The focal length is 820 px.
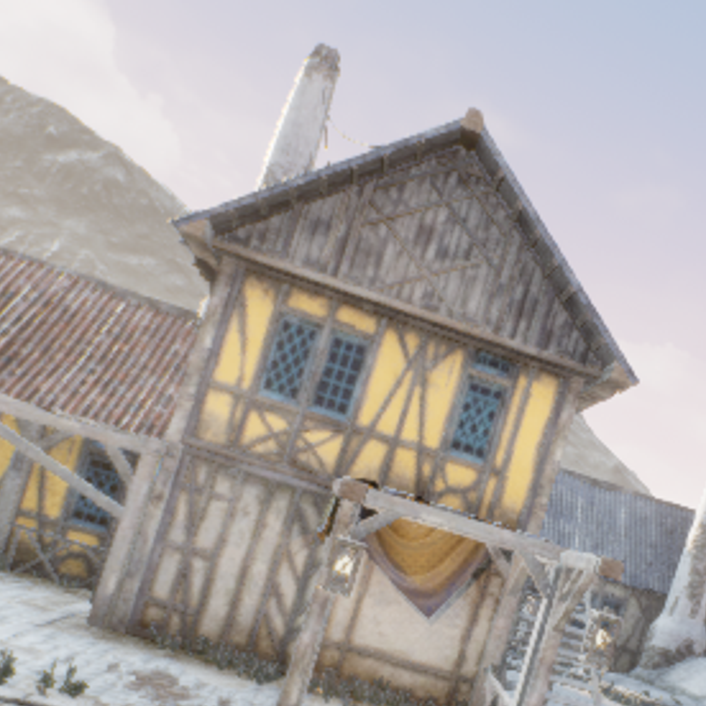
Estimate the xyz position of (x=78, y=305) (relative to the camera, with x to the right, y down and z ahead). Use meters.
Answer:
(-5.31, -0.72, 18.22)

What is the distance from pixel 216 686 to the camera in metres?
10.6

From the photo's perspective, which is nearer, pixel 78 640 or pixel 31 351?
pixel 78 640

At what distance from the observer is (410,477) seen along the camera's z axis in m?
12.9

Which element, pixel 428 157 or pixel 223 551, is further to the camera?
pixel 428 157

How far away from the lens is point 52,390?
16.3 m

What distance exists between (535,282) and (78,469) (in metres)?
8.97

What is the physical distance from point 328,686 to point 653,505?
17415 millimetres

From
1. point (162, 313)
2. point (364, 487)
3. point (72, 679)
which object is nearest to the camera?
point (364, 487)

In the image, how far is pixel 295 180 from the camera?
42.1ft

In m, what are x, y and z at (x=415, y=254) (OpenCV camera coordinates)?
(1.05, -1.44, 13.31)

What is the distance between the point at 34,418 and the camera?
13.1 metres

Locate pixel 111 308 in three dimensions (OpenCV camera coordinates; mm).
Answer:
(-4732, -693, 18382)

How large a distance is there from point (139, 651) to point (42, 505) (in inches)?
201

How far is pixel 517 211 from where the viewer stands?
12.9 meters

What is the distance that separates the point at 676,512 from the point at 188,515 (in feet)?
60.6

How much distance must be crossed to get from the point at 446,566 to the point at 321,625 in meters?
3.89

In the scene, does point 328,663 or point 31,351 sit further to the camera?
point 31,351

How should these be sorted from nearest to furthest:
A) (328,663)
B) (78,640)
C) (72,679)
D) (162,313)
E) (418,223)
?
(72,679), (78,640), (328,663), (418,223), (162,313)

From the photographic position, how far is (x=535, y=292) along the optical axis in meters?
13.2

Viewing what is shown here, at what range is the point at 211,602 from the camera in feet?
41.2

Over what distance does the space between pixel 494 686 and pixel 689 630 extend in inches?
535

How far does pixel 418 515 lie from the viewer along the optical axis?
9672mm
